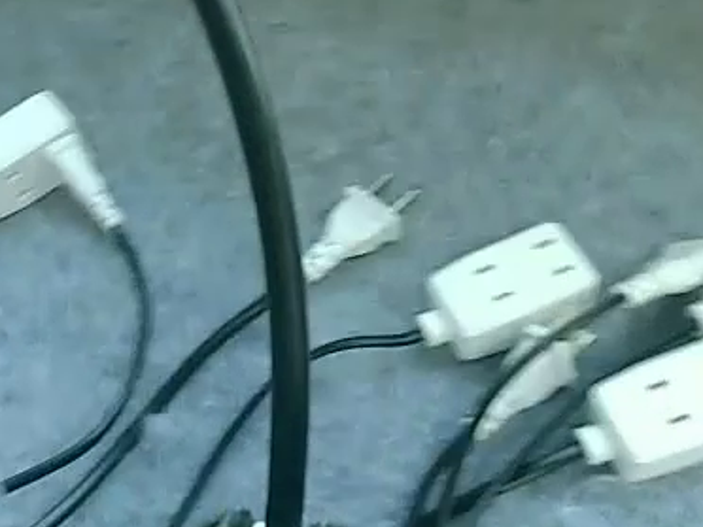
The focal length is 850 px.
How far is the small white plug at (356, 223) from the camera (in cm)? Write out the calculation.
Real size ≈ 2.4 cm
Endpoints: (342, 194), (372, 253)
Size in pixels = sqrt((372 - 342)^2 + (253 - 194)^2) = 66 px
Distance = focal length * real size / size in pixels = 850 * 2.4 / 66 = 30.9 cm
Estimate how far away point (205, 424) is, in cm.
28.4
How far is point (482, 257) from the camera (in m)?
0.28
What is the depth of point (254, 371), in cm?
29.1
